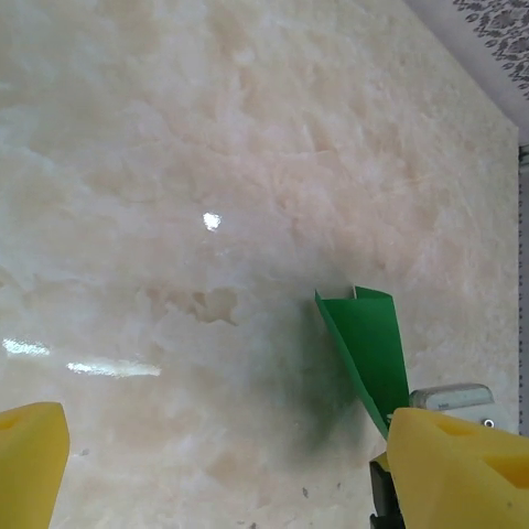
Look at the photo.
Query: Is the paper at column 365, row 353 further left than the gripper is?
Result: no
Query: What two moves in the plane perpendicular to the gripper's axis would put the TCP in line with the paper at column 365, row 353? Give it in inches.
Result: 4.1 in right / 5.2 in down
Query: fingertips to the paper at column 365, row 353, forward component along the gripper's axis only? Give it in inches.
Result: 7.9 in
